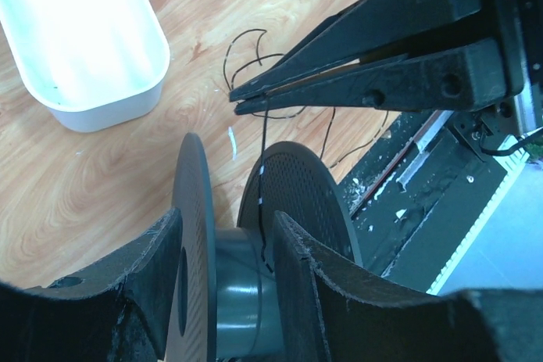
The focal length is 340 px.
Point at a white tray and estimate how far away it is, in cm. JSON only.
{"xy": [86, 39], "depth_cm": 31.4}
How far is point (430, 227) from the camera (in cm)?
38.1
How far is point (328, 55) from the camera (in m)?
0.15
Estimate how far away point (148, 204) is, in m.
0.31
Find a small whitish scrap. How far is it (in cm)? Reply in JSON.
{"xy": [231, 135], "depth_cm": 34.1}
